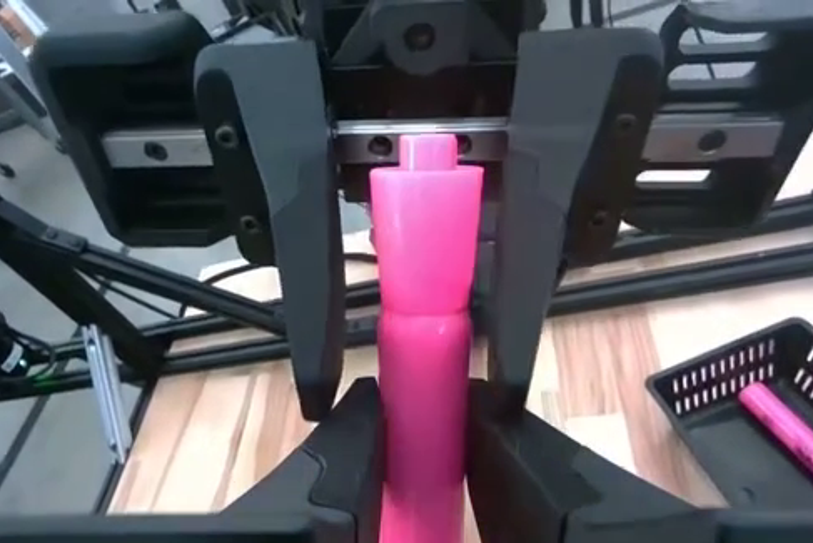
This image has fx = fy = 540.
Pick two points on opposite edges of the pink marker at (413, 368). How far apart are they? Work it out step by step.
True size ≈ 1.5 cm
Endpoints: (379, 368), (468, 368)
Size in pixels = 468 − 379 = 89 px
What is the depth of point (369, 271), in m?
0.62
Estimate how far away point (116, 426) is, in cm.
57.8
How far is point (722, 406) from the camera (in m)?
0.39
